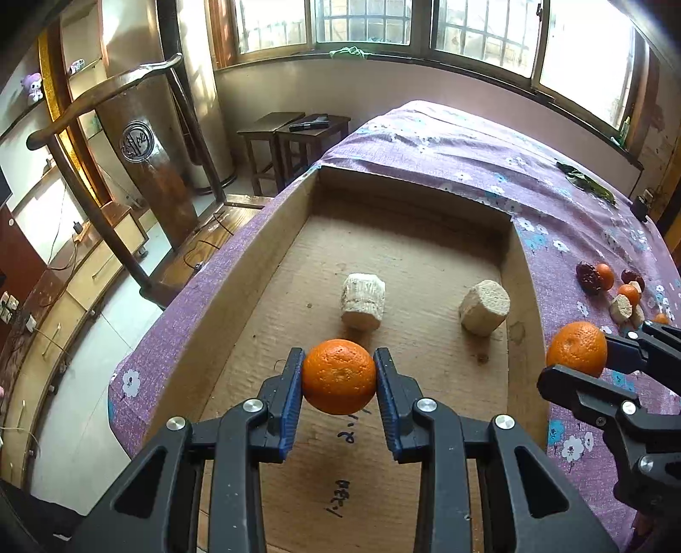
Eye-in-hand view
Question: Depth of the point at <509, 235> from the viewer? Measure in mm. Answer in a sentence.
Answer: Measured from the camera, the point at <509, 235> is 213mm away.

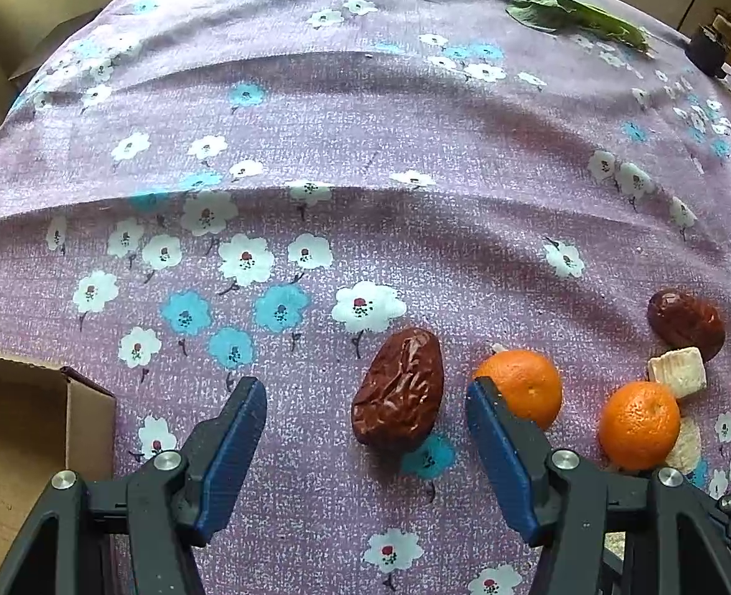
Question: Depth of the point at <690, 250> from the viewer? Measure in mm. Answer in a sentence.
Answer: Measured from the camera, the point at <690, 250> is 171mm away.

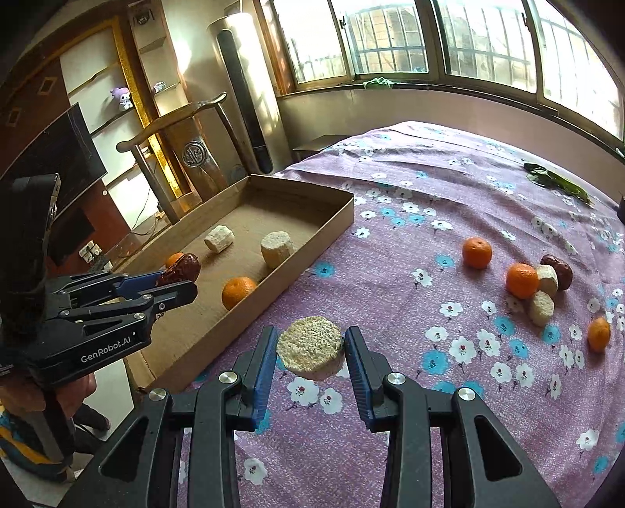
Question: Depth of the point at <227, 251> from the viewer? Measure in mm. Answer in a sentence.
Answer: Measured from the camera, the point at <227, 251> is 299mm away.

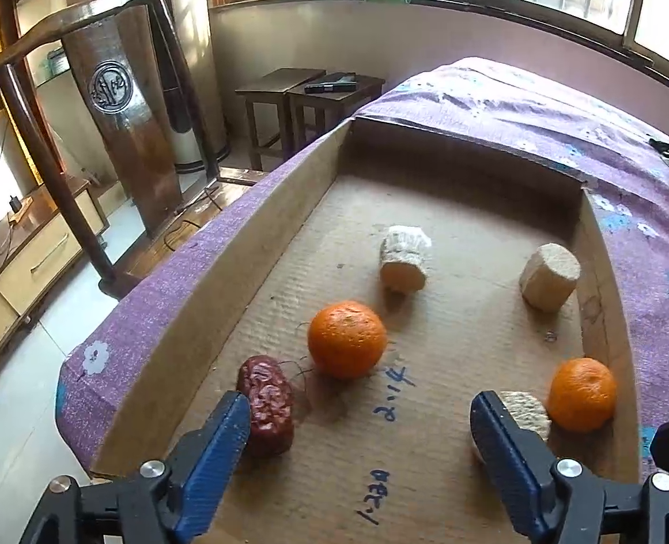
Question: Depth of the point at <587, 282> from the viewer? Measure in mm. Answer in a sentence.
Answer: Measured from the camera, the point at <587, 282> is 191mm away.

